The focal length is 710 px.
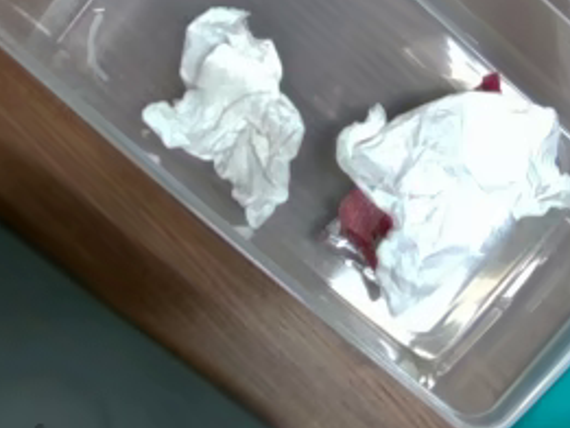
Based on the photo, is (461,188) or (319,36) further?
(319,36)

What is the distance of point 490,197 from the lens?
0.376m

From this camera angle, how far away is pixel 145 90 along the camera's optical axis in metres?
0.415

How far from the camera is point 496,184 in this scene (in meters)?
0.376

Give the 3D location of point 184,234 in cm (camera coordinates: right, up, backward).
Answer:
(-5.9, -1.2, -41.6)

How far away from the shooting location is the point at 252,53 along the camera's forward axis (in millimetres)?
393

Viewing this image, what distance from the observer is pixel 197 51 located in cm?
39.5

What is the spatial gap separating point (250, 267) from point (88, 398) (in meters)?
0.121

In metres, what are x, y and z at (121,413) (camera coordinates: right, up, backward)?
(-0.096, -0.117, -0.411)

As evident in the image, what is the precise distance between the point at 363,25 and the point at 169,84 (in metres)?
0.119

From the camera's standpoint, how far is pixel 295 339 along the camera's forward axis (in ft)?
1.374

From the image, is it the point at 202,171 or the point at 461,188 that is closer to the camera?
the point at 461,188

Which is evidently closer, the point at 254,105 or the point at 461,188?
the point at 461,188

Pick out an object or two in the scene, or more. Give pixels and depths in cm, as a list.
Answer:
- red wrapper (363,226): 38.1 cm

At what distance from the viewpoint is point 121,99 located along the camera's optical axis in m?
0.414

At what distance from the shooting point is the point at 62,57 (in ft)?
1.349

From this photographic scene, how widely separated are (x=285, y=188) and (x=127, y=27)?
13.3cm

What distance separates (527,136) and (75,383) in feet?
0.950
